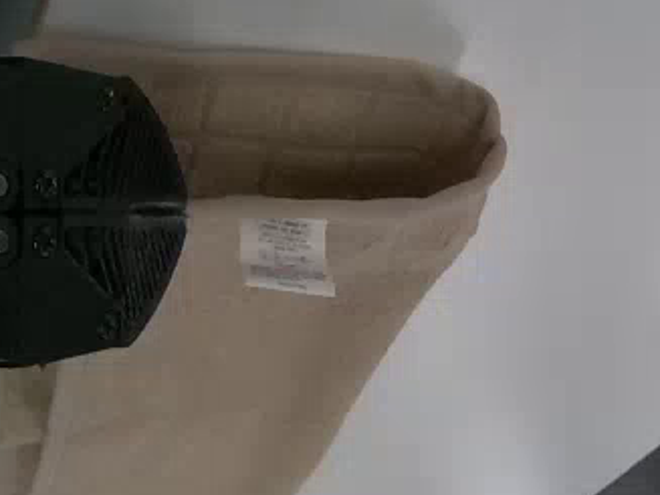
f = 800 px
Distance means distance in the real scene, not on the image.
The vector from the spot at (428, 104) to the spot at (348, 100) has a length of 3.2 centimeters.
The camera's distance to the spot at (307, 59) comes out to 27.6 centimeters.
The segment joining the spot at (307, 59) and the spot at (362, 449) has a length of 33.4 centimeters.
The vector from the spot at (652, 231) to the spot at (578, 380) has a length of 16.8 centimeters.
The z-distance from the camera to the spot at (652, 186) is 38.5 centimeters.
Weighing the spot at (362, 449) against the spot at (652, 231) for camera distance, the nearer is the spot at (652, 231).
The spot at (348, 100) sits 29.1 centimeters from the camera.
